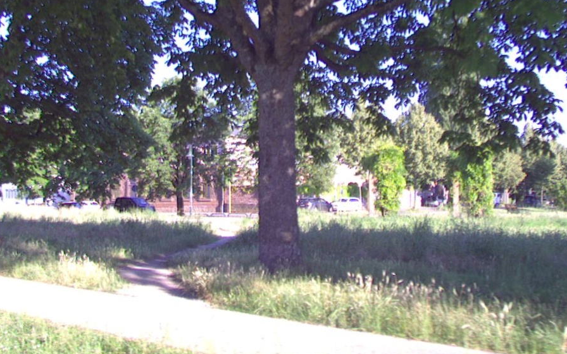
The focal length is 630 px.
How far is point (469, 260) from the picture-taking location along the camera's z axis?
372 inches

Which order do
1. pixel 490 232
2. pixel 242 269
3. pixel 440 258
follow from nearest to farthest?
pixel 242 269 < pixel 440 258 < pixel 490 232

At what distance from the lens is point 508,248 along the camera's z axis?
437 inches

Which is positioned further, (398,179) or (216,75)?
(398,179)

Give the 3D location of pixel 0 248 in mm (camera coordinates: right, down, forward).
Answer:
(-5391, 1324, 11730)

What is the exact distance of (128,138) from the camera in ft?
62.0

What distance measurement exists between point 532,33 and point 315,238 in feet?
18.5

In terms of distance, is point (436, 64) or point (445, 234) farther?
point (436, 64)

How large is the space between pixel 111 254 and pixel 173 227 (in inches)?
232

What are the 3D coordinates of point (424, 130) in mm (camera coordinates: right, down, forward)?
(14129, -4525, 64750)

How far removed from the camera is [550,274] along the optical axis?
7.93 metres

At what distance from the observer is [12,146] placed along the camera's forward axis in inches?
800

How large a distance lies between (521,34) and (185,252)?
7.19 metres

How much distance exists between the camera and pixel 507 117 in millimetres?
11765

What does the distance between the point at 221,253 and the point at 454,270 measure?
3942 mm

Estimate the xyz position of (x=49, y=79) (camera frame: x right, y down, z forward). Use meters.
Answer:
(-7.70, -3.09, 20.42)

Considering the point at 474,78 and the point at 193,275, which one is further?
the point at 474,78

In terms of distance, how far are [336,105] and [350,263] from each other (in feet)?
20.9

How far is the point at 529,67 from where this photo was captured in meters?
11.6

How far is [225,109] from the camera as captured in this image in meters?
14.9

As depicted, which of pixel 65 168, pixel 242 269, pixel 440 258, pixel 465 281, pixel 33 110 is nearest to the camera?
pixel 465 281

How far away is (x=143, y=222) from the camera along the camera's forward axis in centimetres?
1840

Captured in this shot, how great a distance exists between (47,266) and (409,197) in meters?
23.6
